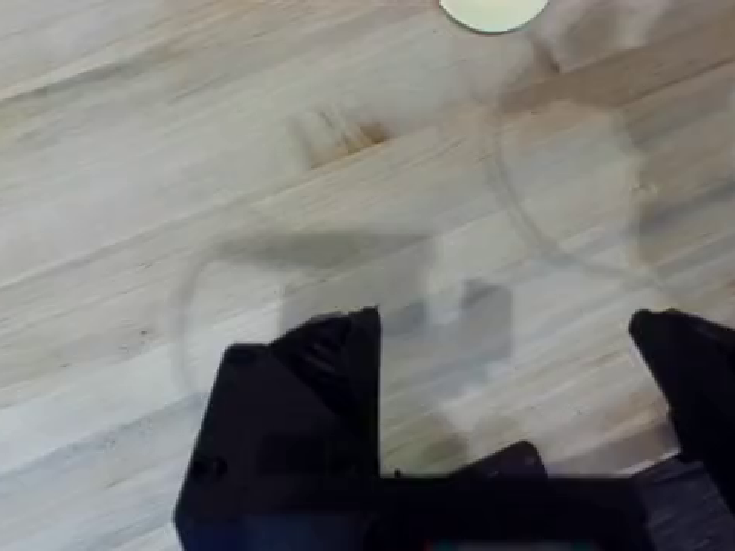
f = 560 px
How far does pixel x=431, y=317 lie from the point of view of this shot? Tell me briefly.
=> The camera is separated from pixel x=431, y=317 by 48.2 cm.
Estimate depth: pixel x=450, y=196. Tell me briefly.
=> The distance between the lens and pixel x=450, y=196 is 48.3 cm.
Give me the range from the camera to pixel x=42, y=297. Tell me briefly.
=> Along the camera's viewing axis, pixel x=42, y=297 is 45.6 cm out.
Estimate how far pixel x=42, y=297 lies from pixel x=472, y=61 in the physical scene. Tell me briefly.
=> From pixel x=472, y=61 to pixel x=42, y=297 it is 40.9 cm.
